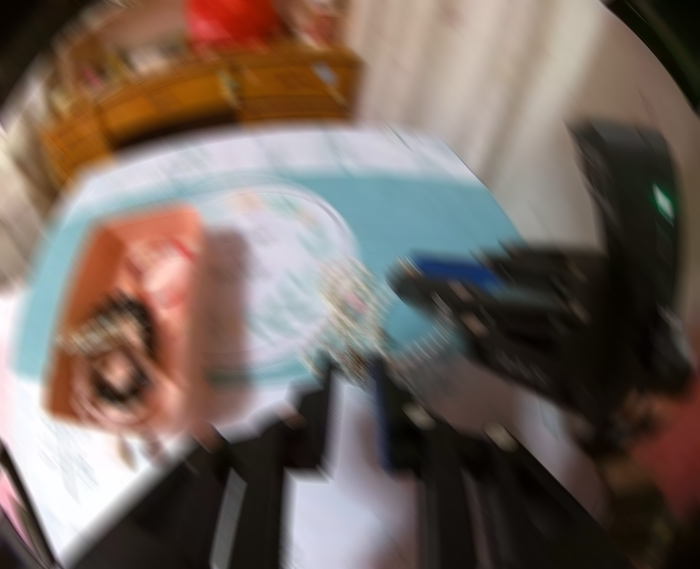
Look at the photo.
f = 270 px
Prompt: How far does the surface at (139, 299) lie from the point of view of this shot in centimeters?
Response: 17.3

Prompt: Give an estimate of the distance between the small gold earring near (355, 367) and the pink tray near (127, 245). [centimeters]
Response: 24.6

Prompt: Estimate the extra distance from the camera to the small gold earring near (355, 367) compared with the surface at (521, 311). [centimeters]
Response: 2.3

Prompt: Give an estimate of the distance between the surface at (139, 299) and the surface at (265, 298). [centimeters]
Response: 11.2

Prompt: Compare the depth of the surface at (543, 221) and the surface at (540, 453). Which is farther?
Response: surface at (543, 221)

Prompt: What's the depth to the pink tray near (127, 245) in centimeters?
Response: 19.5

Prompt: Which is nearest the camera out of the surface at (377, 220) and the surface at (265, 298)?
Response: surface at (265, 298)

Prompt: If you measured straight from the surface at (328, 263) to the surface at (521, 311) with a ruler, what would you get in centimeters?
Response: 16.1

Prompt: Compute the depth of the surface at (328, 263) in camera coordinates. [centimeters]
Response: 22.7

